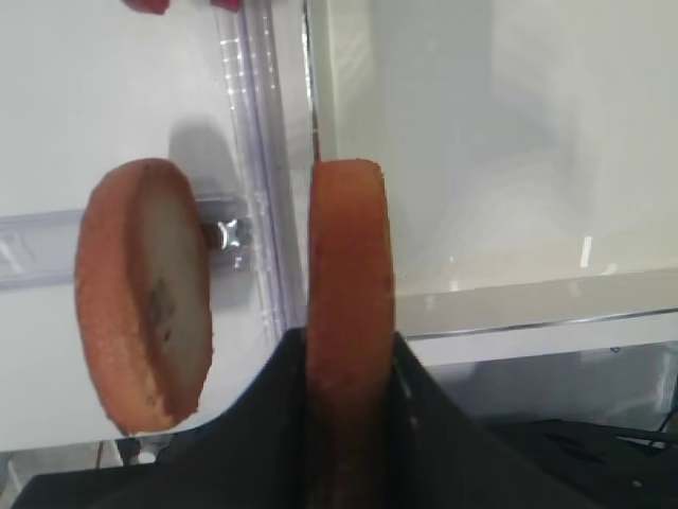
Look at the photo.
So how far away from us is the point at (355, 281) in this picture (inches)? About 3.7 in.
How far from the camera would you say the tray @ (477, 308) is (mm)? Close to 253 mm.
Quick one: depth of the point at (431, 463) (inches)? Approximately 2.7 in.
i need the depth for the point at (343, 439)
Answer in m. Approximately 0.089 m.
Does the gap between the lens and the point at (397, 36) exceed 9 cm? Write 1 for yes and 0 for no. 1
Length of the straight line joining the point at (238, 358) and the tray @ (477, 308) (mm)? About 125 mm.
